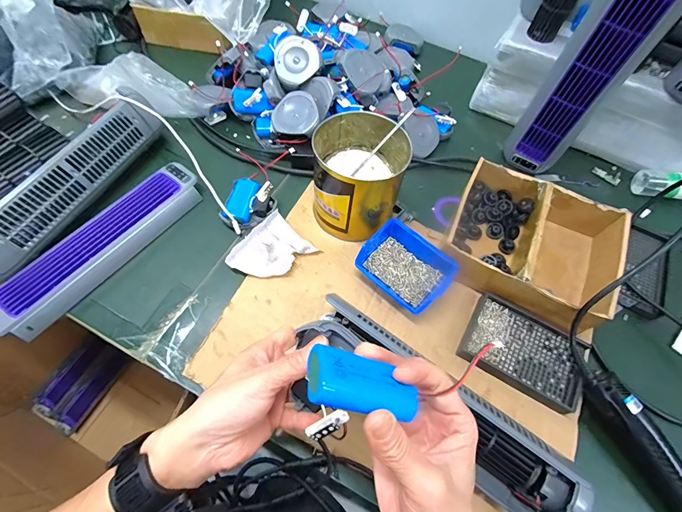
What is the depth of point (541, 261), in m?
0.435
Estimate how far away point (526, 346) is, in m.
0.417
